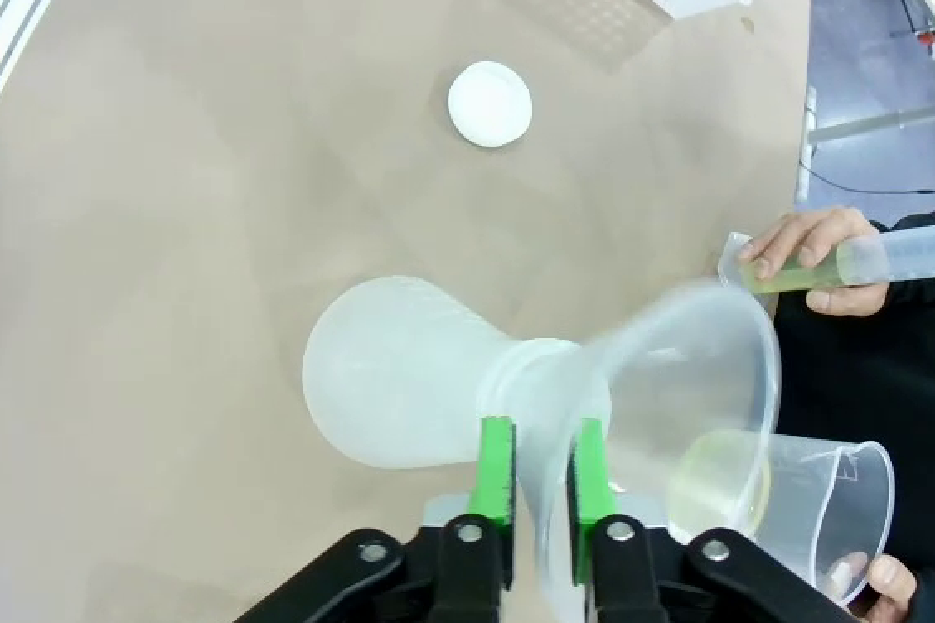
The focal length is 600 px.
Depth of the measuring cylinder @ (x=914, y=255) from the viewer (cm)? Looking through the camera, the measuring cylinder @ (x=914, y=255) is about 31.7 centimetres away.
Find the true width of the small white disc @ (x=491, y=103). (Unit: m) The physical width of the small white disc @ (x=491, y=103) comes out to 0.056 metres.
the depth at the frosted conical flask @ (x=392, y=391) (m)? The estimated depth of the frosted conical flask @ (x=392, y=391) from the camera is 0.330 metres.
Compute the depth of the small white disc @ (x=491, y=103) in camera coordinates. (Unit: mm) Relative to the camera, the small white disc @ (x=491, y=103) sits at a depth of 360 millimetres.
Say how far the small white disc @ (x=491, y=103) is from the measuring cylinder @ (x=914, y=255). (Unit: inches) Measured point to point, the small white disc @ (x=491, y=103) and the measuring cylinder @ (x=914, y=255) are 11.2 inches apart.
